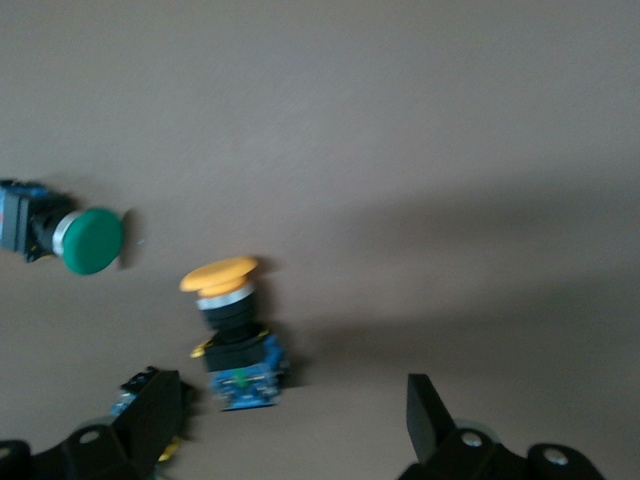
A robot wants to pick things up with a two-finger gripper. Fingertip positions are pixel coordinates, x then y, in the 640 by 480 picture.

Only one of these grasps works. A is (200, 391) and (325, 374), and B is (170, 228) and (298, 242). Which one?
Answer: A

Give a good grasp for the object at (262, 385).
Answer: [[197, 333], [289, 327]]

